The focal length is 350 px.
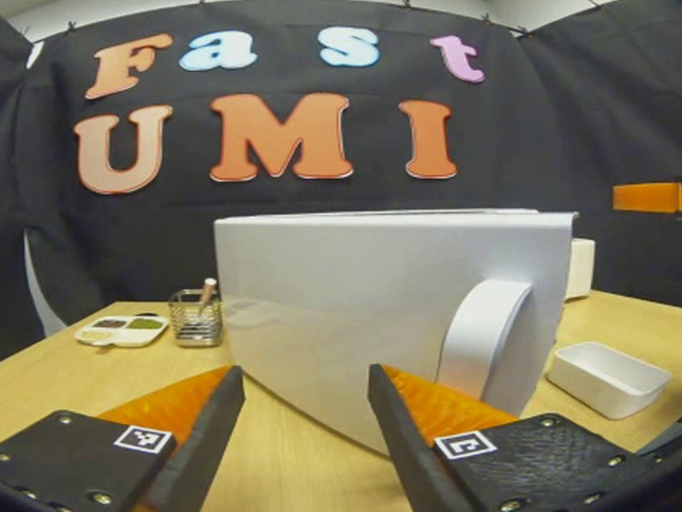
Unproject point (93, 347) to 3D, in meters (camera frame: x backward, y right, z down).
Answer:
(-0.462, -0.432, 0.194)

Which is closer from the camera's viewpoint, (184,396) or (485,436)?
(485,436)

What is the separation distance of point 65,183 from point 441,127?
117.3 cm

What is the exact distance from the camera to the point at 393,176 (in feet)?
2.983

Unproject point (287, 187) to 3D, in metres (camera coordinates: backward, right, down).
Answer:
(-0.869, -0.141, -0.205)

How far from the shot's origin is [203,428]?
8.8 centimetres

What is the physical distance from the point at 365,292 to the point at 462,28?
3.990ft

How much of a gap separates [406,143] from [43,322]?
1.356 metres

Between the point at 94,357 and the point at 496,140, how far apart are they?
1211mm

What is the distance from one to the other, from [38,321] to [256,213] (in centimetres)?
88.5

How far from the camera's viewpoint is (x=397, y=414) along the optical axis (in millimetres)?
105

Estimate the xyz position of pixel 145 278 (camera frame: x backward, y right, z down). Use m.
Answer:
(-0.865, -0.566, 0.082)

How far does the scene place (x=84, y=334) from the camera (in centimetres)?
48.5

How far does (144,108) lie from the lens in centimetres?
77.7

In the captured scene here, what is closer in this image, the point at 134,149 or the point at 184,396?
the point at 184,396

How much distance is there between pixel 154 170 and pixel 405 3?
42.59 inches

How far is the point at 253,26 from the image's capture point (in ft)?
2.618

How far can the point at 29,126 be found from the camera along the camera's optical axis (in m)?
0.667

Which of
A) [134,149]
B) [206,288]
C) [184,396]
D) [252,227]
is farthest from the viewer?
[134,149]

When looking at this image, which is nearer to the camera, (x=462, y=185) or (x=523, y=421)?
(x=523, y=421)

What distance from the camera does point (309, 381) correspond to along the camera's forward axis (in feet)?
0.927

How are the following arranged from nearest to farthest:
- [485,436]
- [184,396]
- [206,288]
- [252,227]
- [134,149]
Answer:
[485,436], [184,396], [252,227], [206,288], [134,149]

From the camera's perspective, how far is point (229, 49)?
79.9 centimetres
